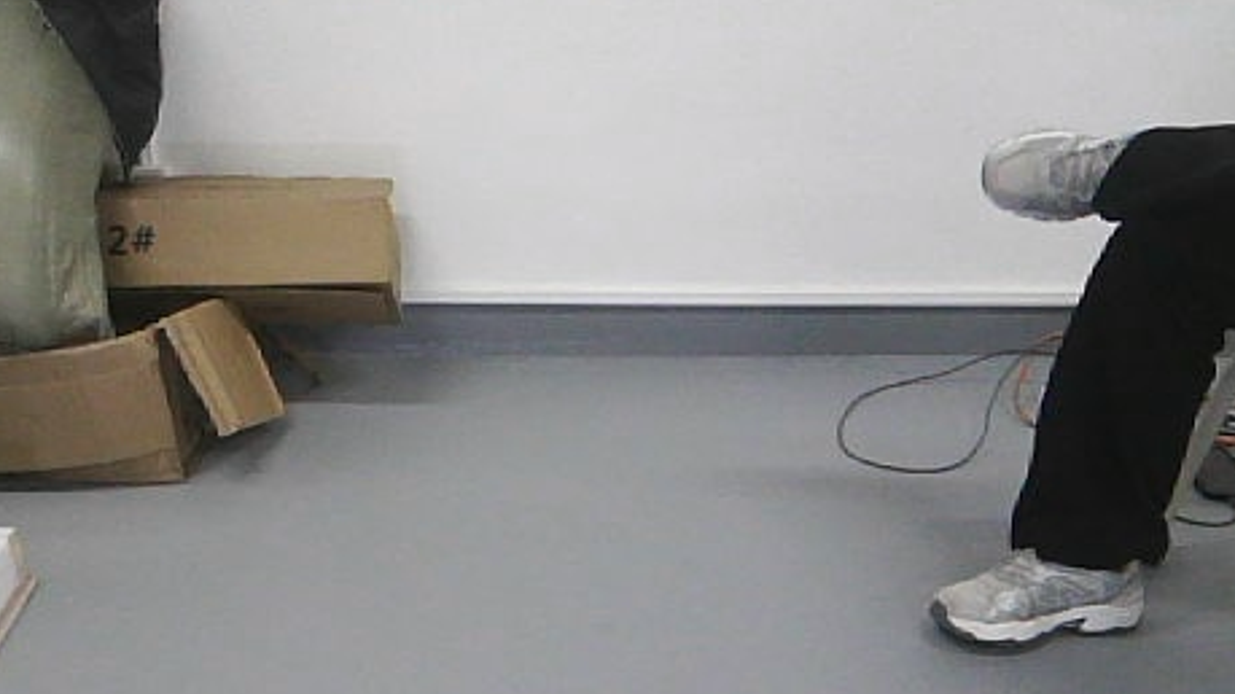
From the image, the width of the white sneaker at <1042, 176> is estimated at 0.10 metres.
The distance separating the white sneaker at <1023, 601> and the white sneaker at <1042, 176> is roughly 0.52 metres.
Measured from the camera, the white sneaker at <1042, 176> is 1.56 metres away.
